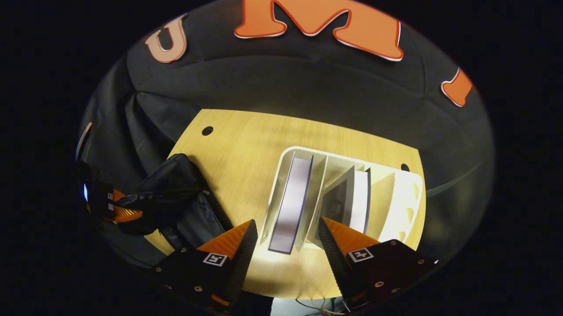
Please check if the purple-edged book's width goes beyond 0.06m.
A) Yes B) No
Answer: B
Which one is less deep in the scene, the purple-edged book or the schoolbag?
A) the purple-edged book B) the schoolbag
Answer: A
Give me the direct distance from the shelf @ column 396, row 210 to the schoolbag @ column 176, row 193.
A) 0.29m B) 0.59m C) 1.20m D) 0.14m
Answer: B
